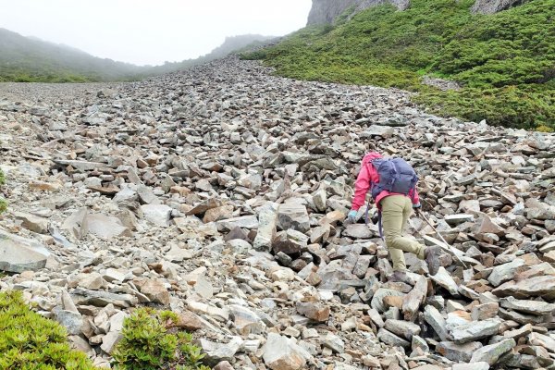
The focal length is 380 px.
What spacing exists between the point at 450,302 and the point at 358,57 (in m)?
38.8

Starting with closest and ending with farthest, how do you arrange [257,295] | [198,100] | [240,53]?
1. [257,295]
2. [198,100]
3. [240,53]

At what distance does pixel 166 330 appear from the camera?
13.0 ft

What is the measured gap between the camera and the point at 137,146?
1402 cm

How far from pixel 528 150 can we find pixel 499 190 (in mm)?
3214

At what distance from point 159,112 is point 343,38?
37864mm

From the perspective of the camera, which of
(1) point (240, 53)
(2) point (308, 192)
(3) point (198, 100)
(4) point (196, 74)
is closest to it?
(2) point (308, 192)

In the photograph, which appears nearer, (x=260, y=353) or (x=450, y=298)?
(x=260, y=353)

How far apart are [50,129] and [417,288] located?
47.6 feet

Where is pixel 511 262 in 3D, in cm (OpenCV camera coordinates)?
(397, 131, 650)

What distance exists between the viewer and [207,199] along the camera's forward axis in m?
9.12

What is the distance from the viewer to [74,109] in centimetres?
2028

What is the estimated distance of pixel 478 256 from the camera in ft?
23.5

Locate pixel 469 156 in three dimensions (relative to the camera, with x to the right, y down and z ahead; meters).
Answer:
(6.10, -0.90, 12.16)

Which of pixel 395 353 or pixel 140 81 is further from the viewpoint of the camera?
pixel 140 81

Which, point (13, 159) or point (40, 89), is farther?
point (40, 89)

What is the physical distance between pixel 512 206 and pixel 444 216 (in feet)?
5.04

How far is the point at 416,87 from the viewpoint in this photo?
2669cm

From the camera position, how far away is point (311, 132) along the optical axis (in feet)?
46.1

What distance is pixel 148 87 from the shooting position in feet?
102

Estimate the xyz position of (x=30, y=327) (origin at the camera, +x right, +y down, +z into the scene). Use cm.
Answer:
(-233, 135, 361)

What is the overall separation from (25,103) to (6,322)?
1935cm

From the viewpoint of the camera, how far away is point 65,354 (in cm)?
338
